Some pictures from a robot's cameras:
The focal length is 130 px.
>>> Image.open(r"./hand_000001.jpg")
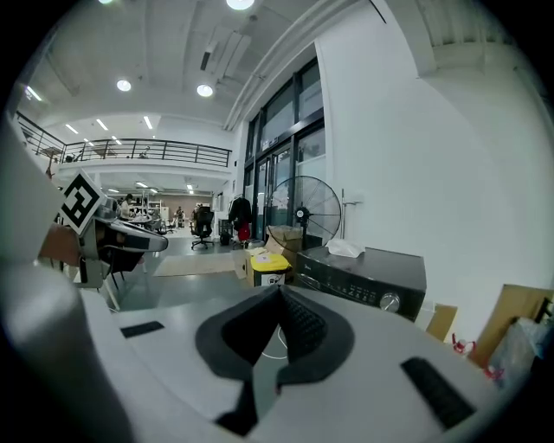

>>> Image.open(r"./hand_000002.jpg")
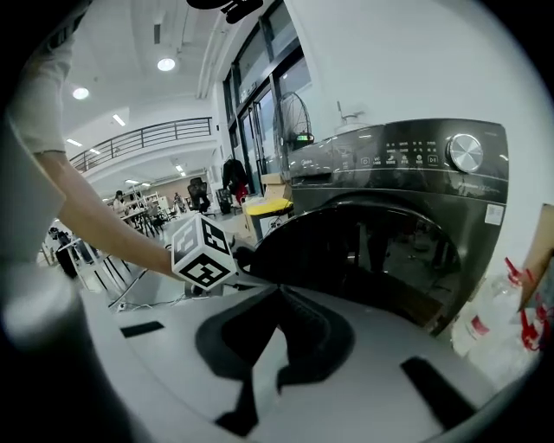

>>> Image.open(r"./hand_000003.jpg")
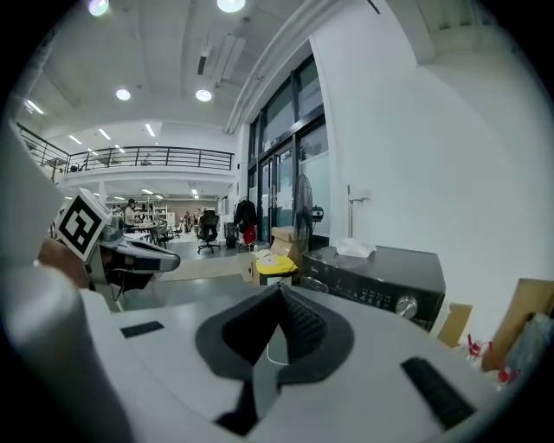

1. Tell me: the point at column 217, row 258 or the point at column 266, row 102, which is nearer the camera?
The point at column 217, row 258
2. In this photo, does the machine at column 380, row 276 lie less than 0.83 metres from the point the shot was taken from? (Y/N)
Y
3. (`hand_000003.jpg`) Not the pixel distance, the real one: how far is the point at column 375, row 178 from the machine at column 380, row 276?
0.95 metres
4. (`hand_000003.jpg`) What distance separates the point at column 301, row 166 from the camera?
2.27 metres
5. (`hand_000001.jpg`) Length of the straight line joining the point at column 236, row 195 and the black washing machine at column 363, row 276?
4.38 metres
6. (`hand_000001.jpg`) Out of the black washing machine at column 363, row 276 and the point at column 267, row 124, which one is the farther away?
The point at column 267, row 124
